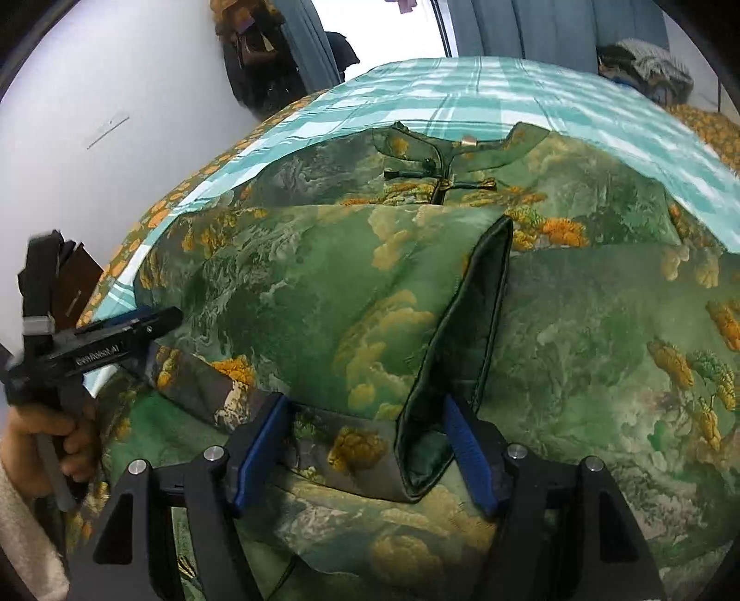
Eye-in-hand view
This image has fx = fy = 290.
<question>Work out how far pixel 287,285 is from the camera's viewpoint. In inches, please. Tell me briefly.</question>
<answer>Close to 5.0 inches.</answer>
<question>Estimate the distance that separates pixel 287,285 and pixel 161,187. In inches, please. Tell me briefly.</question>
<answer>74.4 inches</answer>
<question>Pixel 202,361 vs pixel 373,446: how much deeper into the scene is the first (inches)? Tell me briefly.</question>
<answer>It's 1.9 inches farther away.</answer>
